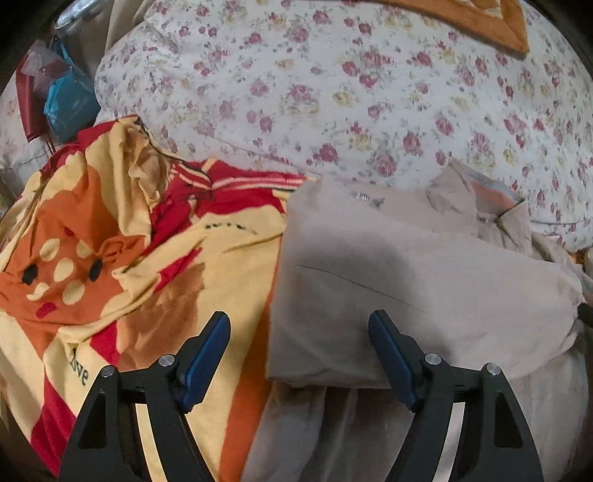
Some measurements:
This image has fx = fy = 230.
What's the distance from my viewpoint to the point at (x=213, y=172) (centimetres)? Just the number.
37.0
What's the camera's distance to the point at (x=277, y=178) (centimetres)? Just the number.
35.2
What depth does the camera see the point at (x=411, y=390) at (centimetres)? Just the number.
6.2
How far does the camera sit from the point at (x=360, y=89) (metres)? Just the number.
0.294
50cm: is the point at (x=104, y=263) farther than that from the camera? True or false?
False
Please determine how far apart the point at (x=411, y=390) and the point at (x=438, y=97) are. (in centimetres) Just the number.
40.3
